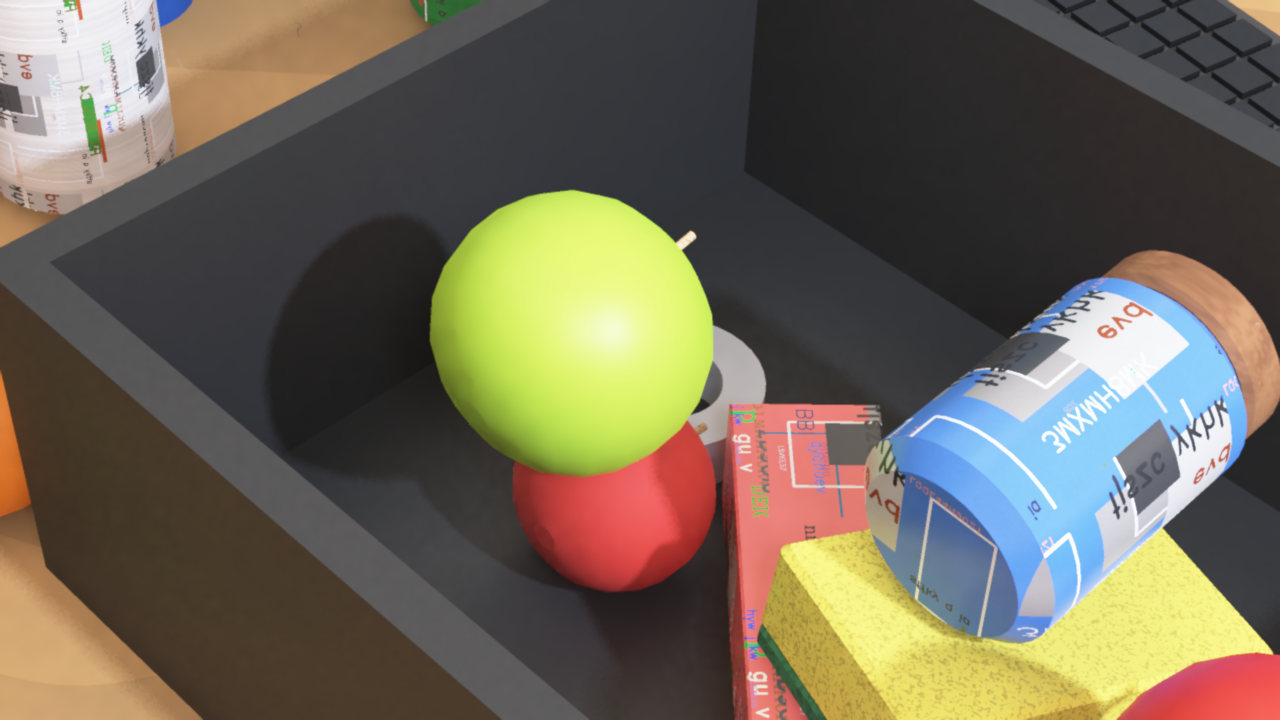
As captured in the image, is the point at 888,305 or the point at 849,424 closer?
the point at 849,424

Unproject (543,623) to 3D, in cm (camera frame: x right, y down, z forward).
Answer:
(-2.8, 7.6, 64.6)

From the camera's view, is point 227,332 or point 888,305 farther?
point 888,305

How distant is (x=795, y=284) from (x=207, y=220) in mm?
225

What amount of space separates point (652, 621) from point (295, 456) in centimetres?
12.8

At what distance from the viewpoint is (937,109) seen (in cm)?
71.2

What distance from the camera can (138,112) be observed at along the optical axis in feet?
2.48

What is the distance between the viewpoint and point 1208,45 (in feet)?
2.77

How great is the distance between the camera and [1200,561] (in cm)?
67.1

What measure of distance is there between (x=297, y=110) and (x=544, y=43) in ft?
0.29

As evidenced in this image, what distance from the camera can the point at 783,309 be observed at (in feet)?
2.45

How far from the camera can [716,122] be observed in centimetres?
77.1

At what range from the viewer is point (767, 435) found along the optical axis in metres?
0.65

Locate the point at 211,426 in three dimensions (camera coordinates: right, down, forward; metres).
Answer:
(-0.103, 0.016, 0.536)

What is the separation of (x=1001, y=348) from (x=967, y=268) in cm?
18.8

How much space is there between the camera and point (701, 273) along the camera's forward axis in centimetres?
76.0

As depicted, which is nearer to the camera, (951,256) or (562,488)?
(562,488)
